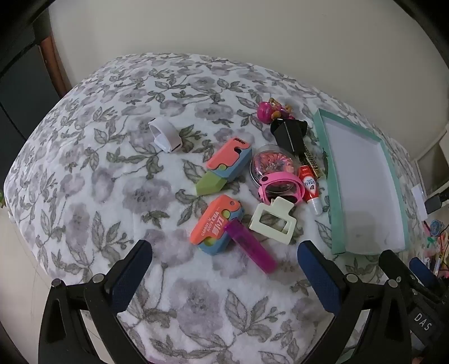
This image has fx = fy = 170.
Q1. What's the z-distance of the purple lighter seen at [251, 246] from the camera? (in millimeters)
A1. 181

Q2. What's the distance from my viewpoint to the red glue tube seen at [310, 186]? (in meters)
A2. 0.222

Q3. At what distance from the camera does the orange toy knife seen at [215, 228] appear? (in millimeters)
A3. 186

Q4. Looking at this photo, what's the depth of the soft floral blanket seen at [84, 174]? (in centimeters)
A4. 22.0

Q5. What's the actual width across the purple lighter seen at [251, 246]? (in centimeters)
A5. 1.9

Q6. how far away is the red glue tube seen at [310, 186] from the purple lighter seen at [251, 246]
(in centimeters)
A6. 12.2

